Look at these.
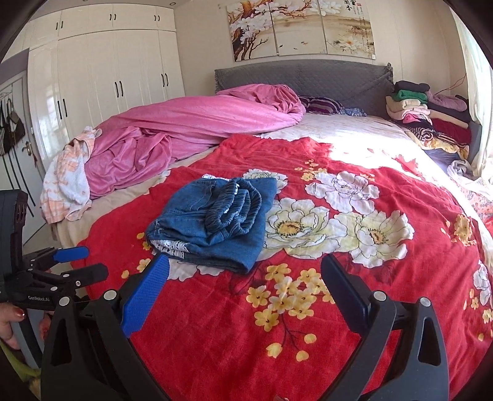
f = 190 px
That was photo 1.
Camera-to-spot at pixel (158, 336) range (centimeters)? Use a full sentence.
Looking through the camera, the spot at pixel (158, 336) is about 16.8 cm away.

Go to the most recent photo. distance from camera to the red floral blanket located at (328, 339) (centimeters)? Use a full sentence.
The red floral blanket located at (328, 339) lies at roughly 14.4 cm from the camera.

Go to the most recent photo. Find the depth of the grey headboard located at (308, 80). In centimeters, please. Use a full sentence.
The distance from the camera to the grey headboard located at (308, 80) is 166.3 cm.

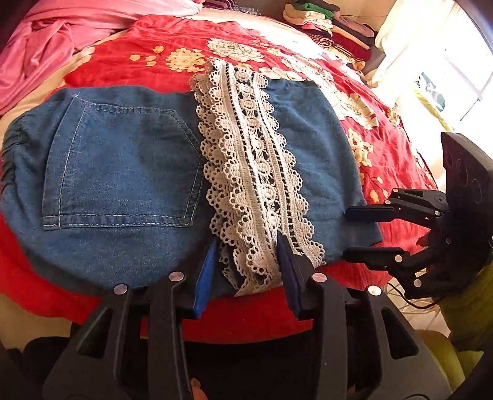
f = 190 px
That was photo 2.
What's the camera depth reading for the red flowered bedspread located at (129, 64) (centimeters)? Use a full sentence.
Relative to the camera, the red flowered bedspread located at (129, 64) sits at a depth of 19.0 cm.

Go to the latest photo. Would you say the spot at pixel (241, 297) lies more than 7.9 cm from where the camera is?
yes

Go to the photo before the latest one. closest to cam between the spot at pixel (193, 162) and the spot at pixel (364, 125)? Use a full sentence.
From the camera's viewpoint, the closer of the spot at pixel (193, 162) and the spot at pixel (364, 125) is the spot at pixel (193, 162).

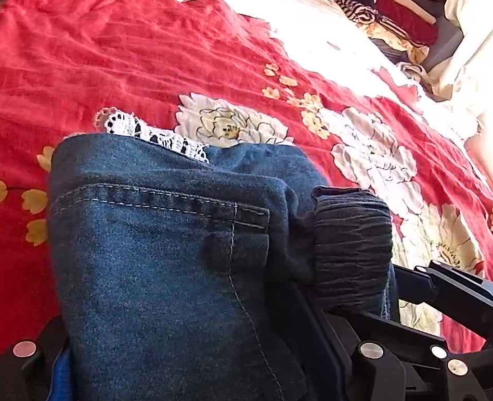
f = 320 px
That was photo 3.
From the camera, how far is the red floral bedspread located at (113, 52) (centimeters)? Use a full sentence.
The red floral bedspread located at (113, 52) is at a depth of 30.2 cm.

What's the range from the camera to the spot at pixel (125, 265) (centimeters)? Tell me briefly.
The spot at pixel (125, 265) sits 9.0 cm from the camera.

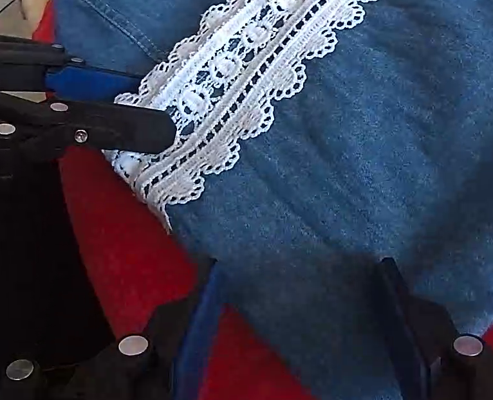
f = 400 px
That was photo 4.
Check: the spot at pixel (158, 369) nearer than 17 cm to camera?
yes

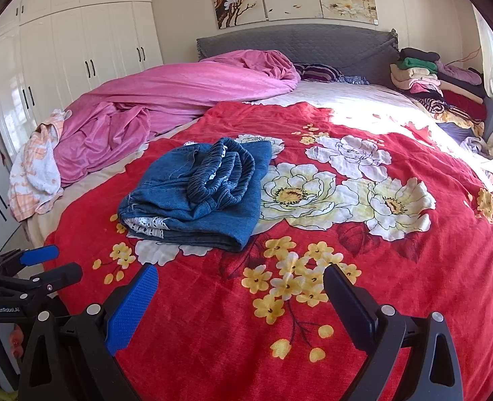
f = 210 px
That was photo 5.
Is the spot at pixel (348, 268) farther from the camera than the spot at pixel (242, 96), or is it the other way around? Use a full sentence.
Of the pair the spot at pixel (348, 268) and the spot at pixel (242, 96), the one farther out is the spot at pixel (242, 96).

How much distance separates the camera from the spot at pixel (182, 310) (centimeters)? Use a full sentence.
The spot at pixel (182, 310) appears at a camera distance of 16.7 cm.

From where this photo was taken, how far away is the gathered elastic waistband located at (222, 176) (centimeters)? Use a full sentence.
The gathered elastic waistband located at (222, 176) is at a depth of 24.5 cm.

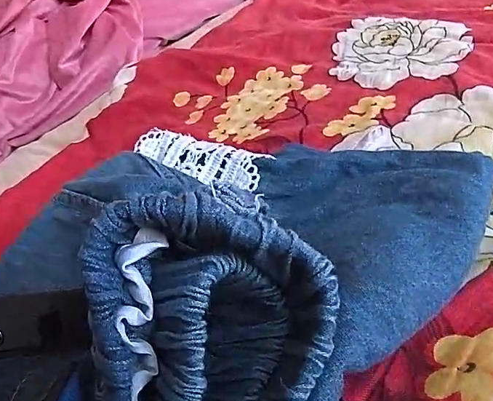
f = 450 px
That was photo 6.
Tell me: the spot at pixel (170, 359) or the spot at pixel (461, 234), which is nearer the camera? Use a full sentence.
From the camera's viewpoint, the closer of the spot at pixel (170, 359) and the spot at pixel (461, 234) is the spot at pixel (170, 359).

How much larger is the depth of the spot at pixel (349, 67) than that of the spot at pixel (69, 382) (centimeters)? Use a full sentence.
In this image, the spot at pixel (349, 67) is behind the spot at pixel (69, 382) by roughly 21.9 cm.

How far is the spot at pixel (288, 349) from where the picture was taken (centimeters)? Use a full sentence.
The spot at pixel (288, 349) has a depth from the camera of 9.3 cm.

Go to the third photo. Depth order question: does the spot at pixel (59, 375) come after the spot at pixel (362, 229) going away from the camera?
no

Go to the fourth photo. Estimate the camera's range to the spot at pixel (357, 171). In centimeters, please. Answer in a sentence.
The distance between the camera and the spot at pixel (357, 171) comes out to 12.4 cm.

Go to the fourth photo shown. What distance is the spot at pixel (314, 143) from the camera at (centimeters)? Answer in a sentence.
The distance between the camera and the spot at pixel (314, 143) comes out to 13.2 cm.

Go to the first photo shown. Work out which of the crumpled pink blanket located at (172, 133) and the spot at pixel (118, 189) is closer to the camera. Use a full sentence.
Looking at the crumpled pink blanket located at (172, 133) and the spot at pixel (118, 189), the camera sits closer to the spot at pixel (118, 189).

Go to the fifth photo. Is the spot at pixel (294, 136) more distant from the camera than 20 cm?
yes

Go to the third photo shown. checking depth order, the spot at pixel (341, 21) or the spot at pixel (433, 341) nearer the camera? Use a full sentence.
Of the spot at pixel (341, 21) and the spot at pixel (433, 341), the shallower in depth is the spot at pixel (433, 341).

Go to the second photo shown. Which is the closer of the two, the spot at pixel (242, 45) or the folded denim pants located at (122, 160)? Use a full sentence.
Measured from the camera, the closer of the spot at pixel (242, 45) and the folded denim pants located at (122, 160) is the folded denim pants located at (122, 160).

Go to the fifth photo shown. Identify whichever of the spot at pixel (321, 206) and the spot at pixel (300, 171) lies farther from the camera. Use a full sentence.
When the spot at pixel (321, 206) and the spot at pixel (300, 171) are compared by camera distance, the farther is the spot at pixel (300, 171).

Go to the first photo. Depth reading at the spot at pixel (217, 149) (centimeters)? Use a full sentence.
The estimated depth of the spot at pixel (217, 149) from the camera is 69.4 cm.

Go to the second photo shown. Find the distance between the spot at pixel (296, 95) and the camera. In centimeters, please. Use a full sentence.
The distance between the lens and the spot at pixel (296, 95) is 20.3 cm.

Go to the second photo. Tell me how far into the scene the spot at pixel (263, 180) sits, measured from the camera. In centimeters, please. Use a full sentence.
The photo places the spot at pixel (263, 180) at a depth of 13.0 cm.

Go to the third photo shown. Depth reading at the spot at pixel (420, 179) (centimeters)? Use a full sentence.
The spot at pixel (420, 179) is at a depth of 37.8 cm.

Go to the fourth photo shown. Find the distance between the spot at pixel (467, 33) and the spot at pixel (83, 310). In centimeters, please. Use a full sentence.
The spot at pixel (83, 310) lies at a distance from the spot at pixel (467, 33) of about 20.2 cm.

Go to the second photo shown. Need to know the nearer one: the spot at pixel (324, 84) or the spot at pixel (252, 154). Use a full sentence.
In the comparison between the spot at pixel (324, 84) and the spot at pixel (252, 154), the closer to the camera is the spot at pixel (252, 154).

